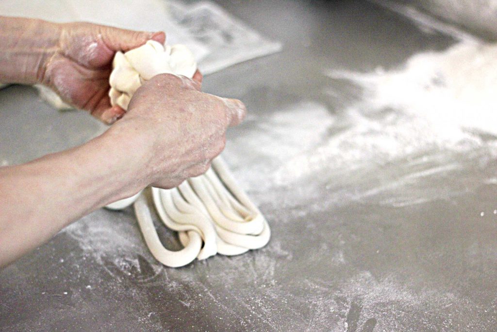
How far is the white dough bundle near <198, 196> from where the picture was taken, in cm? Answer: 68.8 cm
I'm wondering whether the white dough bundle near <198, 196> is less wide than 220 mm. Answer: yes
